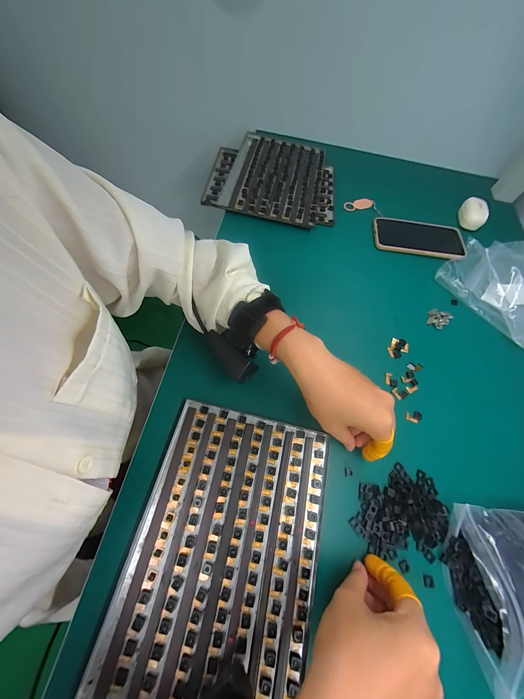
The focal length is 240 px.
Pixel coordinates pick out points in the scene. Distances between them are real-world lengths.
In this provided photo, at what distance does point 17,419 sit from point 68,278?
106 mm

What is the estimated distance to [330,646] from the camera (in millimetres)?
162

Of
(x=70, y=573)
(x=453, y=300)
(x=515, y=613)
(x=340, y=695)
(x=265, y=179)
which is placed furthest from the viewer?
(x=265, y=179)

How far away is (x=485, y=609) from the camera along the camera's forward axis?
0.229 metres

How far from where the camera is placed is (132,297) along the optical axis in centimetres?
26.2

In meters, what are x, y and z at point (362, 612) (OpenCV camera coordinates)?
(0.075, 0.196, 0.180)

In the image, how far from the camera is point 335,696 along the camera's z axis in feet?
0.470

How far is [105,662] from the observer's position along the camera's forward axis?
204 mm

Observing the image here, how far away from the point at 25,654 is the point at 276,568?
377mm

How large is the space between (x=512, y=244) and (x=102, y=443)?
0.648m

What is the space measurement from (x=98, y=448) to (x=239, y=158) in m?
0.562

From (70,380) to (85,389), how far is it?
0.019 metres

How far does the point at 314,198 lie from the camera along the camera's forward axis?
460 millimetres

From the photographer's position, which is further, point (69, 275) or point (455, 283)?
point (455, 283)

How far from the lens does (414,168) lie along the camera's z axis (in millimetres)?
573

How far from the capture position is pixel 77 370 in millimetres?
180

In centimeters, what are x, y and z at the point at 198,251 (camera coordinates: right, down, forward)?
(-7.3, -11.2, 27.7)

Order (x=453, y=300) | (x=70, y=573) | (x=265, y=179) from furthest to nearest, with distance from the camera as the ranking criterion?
(x=265, y=179), (x=453, y=300), (x=70, y=573)

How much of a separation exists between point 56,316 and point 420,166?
77.2 cm

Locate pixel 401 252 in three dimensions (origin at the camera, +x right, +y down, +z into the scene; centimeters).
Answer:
(24.8, -17.3, 42.9)

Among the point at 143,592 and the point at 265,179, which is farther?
the point at 265,179

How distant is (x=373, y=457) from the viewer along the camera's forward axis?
0.259m

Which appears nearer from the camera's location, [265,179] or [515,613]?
[515,613]
